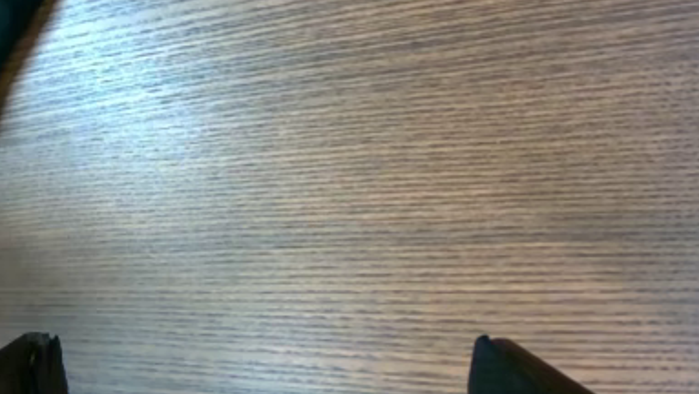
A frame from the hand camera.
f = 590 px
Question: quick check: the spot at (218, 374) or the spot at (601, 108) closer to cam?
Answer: spot at (601, 108)

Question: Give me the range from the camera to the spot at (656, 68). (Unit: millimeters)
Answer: 169

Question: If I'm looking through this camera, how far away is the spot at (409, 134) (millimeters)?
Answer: 186

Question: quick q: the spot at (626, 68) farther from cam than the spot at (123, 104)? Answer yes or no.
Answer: No.

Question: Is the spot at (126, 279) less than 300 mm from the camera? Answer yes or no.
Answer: Yes.

